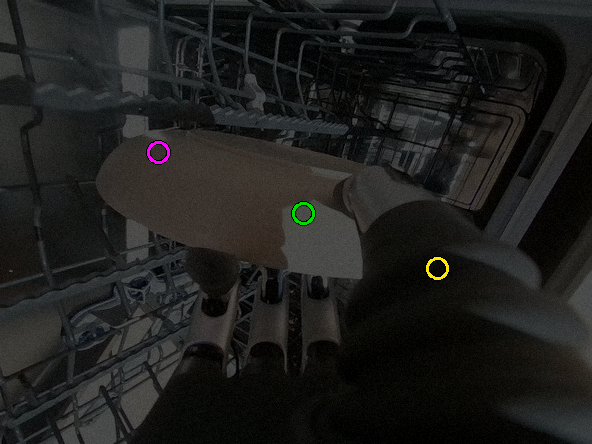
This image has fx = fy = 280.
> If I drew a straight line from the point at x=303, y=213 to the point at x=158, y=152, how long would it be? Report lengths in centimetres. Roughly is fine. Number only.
6
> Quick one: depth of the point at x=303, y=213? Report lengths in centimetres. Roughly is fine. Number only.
11
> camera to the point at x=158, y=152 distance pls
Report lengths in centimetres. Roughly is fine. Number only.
11
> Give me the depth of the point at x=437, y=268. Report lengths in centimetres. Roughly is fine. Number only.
5
